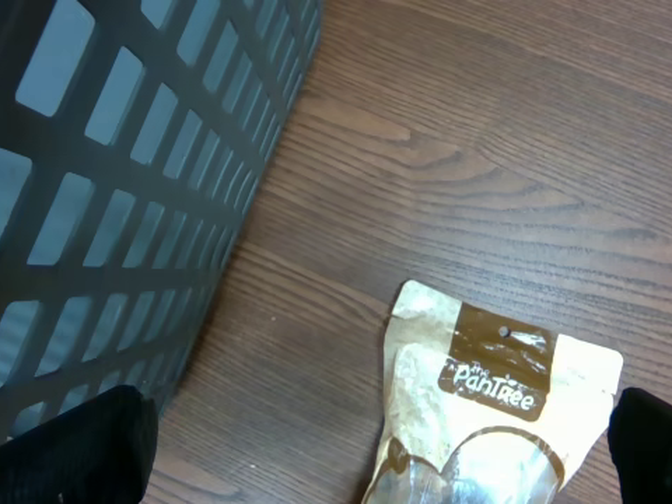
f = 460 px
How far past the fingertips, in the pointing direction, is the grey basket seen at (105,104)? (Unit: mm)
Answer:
58
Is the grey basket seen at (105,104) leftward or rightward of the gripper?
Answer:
left
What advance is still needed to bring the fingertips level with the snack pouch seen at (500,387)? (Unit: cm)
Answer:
16.0
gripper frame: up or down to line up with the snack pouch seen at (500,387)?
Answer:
down
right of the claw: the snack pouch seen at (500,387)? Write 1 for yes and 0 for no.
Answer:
1
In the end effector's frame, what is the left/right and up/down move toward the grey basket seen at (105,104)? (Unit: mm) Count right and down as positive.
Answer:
[-71, -55]
